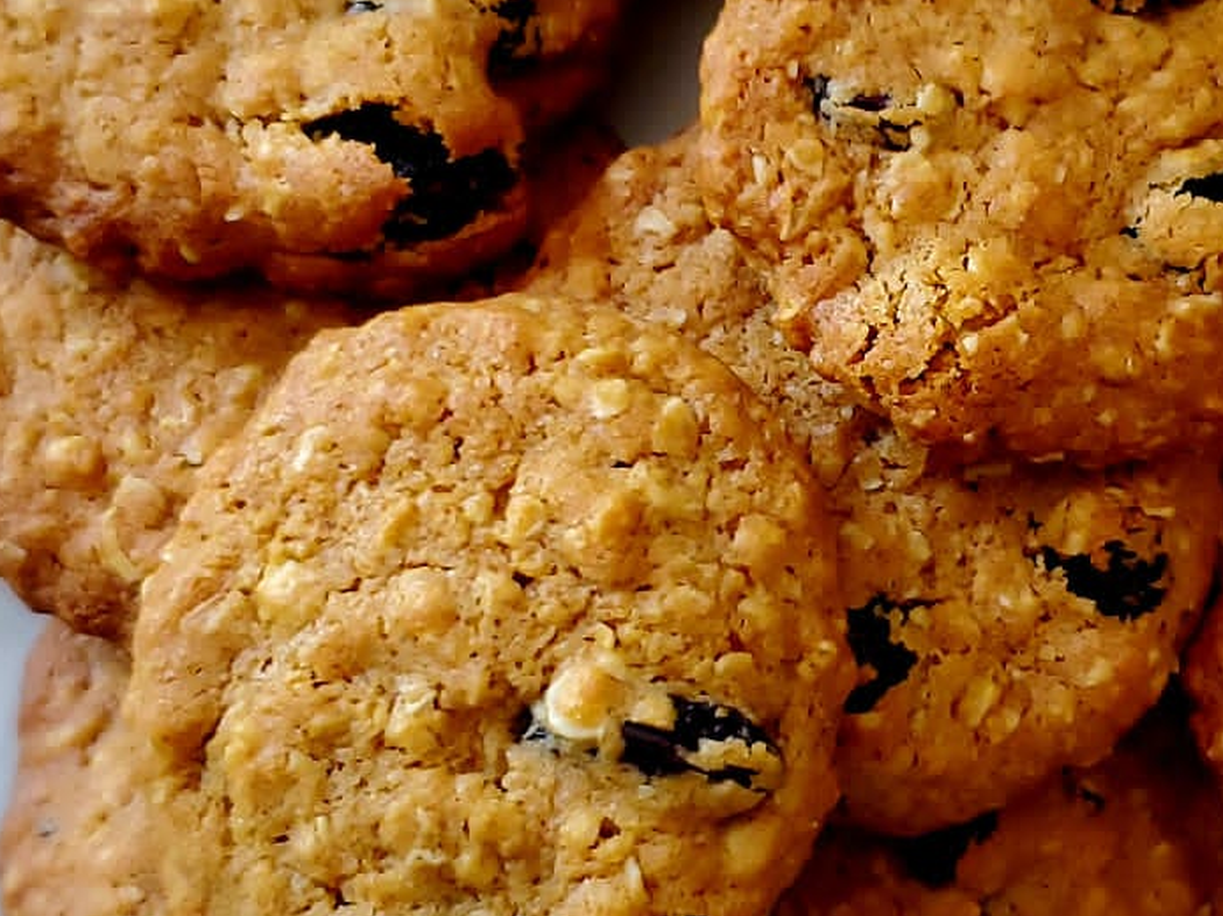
What's the dark raisin near column 424, row 173's width?
=> 1.1 cm
Let me know the depth of the dark raisin near column 424, row 173.
=> 30.7 cm
How far does the camera sit from the cookie with cracked surface near column 495, row 694?
=> 29.4 cm
Give me the range from the camera to the stack of cookies near column 953, row 299.
=> 29.4 cm
How much length does the dark raisin near column 424, row 173 have?
=> 1.9 cm
